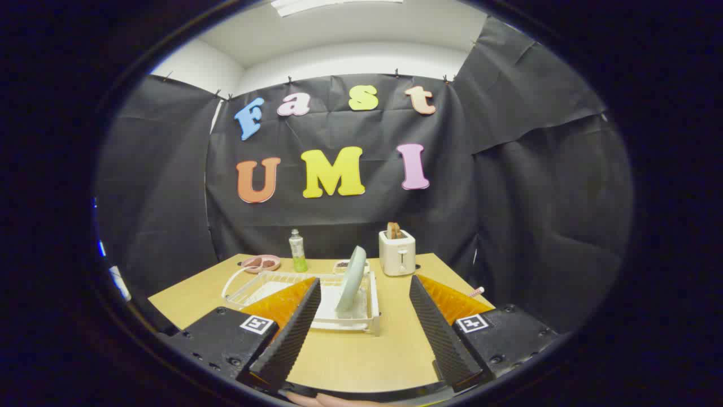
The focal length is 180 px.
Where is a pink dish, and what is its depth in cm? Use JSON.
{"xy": [261, 263], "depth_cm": 75.7}
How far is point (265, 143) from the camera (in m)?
0.94
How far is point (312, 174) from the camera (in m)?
0.97
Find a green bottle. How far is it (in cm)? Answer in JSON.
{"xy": [297, 251], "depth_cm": 72.1}
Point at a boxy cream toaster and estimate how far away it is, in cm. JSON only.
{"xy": [397, 252], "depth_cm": 64.6}
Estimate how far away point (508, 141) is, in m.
0.61
